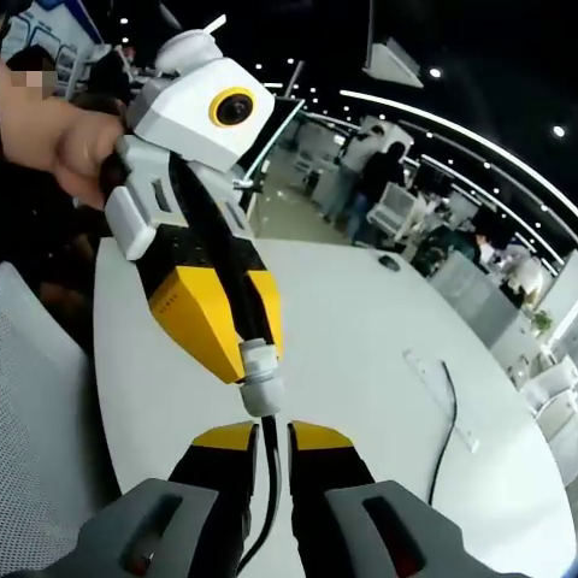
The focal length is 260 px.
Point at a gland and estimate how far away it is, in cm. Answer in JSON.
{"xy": [260, 376], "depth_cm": 10.0}
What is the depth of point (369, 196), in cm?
279.5
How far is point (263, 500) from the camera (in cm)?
21.9
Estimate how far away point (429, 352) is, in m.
0.557
